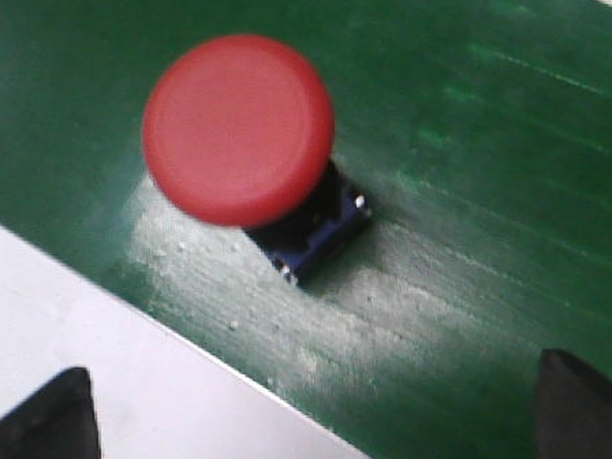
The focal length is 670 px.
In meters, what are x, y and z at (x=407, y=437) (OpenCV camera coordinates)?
(0.028, 0.057, 0.185)

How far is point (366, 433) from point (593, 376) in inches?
3.75

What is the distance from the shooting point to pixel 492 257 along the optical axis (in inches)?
7.51

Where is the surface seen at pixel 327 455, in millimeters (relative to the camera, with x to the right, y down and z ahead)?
(8, 85, 253)

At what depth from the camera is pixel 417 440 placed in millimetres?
184

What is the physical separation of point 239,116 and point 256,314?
0.086 meters

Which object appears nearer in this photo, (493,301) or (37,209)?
(493,301)

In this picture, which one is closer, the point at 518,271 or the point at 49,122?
the point at 518,271

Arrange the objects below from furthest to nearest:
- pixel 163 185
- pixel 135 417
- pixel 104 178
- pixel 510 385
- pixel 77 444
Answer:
pixel 135 417
pixel 104 178
pixel 510 385
pixel 163 185
pixel 77 444

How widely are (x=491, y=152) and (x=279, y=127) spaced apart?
3.73 inches

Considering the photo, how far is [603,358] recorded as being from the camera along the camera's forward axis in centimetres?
18.2

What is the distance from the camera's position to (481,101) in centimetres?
20.0

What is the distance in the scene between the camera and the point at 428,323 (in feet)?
0.622

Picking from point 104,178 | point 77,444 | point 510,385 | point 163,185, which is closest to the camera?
point 77,444

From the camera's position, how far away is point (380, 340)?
0.190 m

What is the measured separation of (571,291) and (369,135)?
73 millimetres

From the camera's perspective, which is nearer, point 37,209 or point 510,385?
point 510,385

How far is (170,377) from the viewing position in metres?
0.267

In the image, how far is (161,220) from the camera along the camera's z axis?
0.206m

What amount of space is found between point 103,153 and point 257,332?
75 millimetres

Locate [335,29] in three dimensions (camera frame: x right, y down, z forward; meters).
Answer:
(0.009, -0.063, 0.211)

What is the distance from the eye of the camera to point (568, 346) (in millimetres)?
184

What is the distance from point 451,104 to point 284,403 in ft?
0.330
